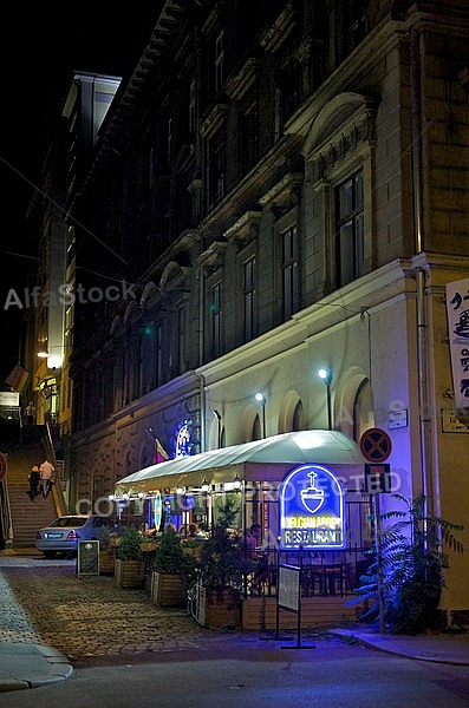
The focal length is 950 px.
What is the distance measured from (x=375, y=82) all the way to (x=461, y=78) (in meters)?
2.00

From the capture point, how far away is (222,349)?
28531 mm

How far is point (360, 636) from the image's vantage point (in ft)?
48.6

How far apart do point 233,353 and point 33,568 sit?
376 inches

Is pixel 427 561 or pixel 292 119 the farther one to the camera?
pixel 292 119

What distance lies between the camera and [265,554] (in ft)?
58.1

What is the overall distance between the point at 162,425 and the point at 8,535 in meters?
10.1

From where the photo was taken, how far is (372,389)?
18.2 meters

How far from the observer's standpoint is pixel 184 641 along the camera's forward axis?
1470cm

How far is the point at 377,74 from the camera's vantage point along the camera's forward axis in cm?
1884

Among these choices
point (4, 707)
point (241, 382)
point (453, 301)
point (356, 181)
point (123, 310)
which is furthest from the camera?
point (123, 310)

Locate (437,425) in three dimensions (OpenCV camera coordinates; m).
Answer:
(3.48, 1.22, 16.36)

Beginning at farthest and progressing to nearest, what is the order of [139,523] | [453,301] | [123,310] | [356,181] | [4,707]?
1. [123,310]
2. [139,523]
3. [356,181]
4. [453,301]
5. [4,707]

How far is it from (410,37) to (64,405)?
45603 millimetres

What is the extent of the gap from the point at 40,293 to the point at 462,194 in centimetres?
5872

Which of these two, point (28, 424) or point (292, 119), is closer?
point (292, 119)

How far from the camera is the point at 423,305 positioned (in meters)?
16.8

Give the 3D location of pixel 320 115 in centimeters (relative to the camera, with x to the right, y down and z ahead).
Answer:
(187, -520, 2073)

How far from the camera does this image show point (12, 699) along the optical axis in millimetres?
10461

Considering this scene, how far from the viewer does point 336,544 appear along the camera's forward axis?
17.7m

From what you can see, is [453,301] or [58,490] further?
[58,490]

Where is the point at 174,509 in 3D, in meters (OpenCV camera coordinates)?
(-1.87, 4.82, 29.61)

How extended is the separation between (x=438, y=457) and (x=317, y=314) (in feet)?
17.9
